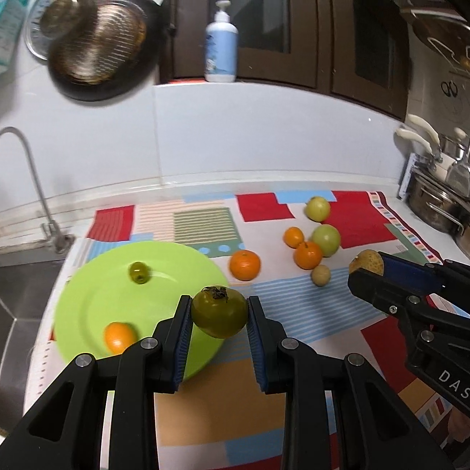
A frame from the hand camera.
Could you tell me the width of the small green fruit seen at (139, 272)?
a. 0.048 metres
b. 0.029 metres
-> b
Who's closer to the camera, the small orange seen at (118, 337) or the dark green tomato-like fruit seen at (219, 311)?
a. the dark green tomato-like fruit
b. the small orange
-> a
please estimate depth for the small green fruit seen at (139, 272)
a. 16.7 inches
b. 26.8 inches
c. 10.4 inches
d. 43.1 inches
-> c
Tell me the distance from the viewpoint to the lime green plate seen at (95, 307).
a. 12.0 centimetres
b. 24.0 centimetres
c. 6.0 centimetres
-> b
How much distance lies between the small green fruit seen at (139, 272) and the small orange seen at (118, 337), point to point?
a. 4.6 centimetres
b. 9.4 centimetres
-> b
